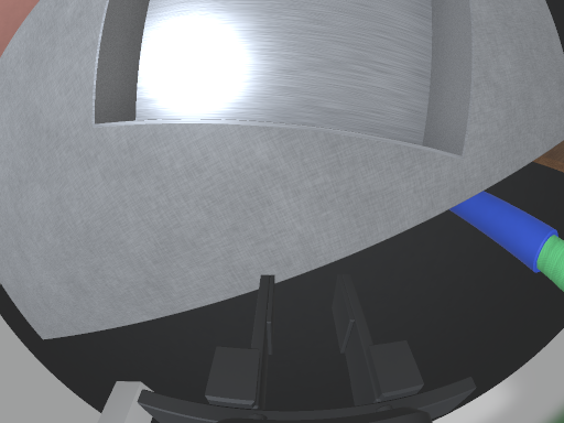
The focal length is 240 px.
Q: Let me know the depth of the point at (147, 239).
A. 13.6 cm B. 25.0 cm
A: B. 25.0 cm
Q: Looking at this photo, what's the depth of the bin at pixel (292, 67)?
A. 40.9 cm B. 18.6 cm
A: B. 18.6 cm
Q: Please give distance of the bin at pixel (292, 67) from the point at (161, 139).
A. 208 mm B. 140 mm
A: B. 140 mm
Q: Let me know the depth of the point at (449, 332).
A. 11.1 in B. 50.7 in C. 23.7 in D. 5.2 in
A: B. 50.7 in
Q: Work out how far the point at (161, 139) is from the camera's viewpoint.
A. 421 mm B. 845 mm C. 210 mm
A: C. 210 mm
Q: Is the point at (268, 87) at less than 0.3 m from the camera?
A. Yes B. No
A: A. Yes
